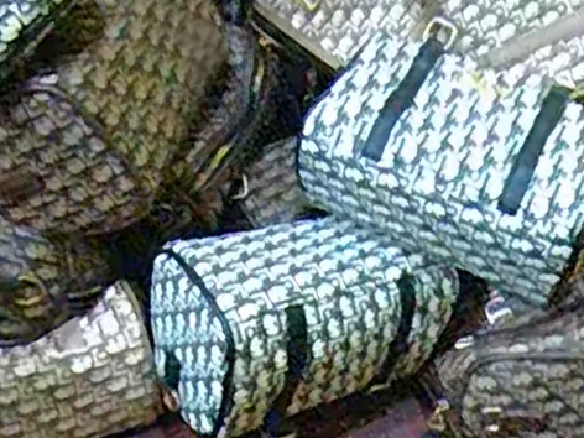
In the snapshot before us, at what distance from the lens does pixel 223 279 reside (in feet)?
2.054

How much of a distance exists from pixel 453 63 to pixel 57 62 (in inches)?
12.21

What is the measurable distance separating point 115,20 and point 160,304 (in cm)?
21.3

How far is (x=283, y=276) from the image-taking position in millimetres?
636

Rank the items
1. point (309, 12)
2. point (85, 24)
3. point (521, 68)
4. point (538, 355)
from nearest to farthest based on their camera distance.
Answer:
point (85, 24) → point (538, 355) → point (521, 68) → point (309, 12)

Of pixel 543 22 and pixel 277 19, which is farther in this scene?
pixel 277 19

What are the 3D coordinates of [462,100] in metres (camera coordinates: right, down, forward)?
(0.132, -0.092, 0.671)

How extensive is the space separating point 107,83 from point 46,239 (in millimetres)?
147

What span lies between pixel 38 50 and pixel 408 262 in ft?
1.056

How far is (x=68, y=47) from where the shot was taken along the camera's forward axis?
0.585 metres

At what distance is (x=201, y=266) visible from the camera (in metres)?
0.631

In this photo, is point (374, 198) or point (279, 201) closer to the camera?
point (374, 198)

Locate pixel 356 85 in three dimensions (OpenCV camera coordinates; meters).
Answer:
(0.051, -0.104, 0.677)

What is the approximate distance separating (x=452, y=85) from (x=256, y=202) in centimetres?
21.0

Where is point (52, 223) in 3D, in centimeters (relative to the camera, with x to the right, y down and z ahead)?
(-18.3, 0.3, 67.1)

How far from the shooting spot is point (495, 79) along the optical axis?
0.684m

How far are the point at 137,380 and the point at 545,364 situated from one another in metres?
0.322

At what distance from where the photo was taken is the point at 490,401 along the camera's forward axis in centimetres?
68.6

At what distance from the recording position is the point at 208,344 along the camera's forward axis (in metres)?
0.613

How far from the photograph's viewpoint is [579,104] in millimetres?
659

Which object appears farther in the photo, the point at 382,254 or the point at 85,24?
the point at 382,254

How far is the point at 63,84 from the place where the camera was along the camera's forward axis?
590mm

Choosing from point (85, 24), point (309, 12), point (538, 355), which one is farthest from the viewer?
point (309, 12)
